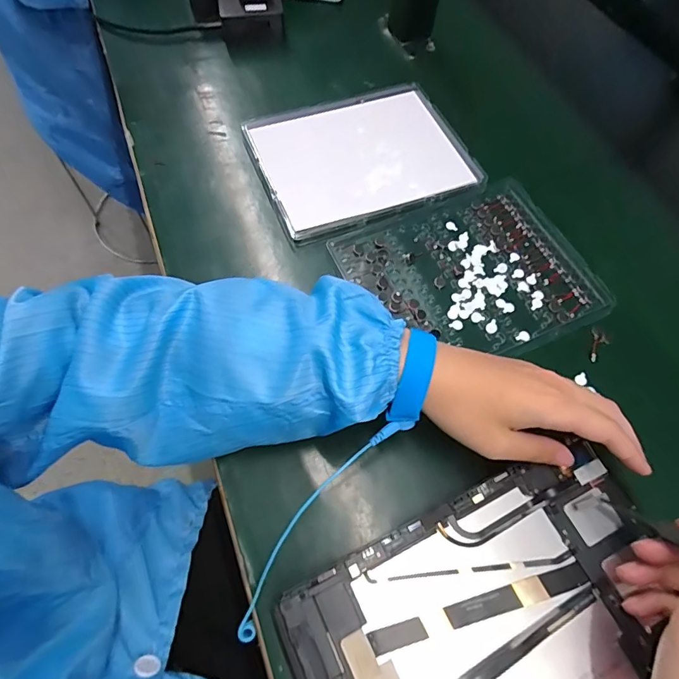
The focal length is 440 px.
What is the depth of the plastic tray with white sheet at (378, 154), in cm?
46.1
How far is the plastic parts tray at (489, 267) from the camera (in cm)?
40.6
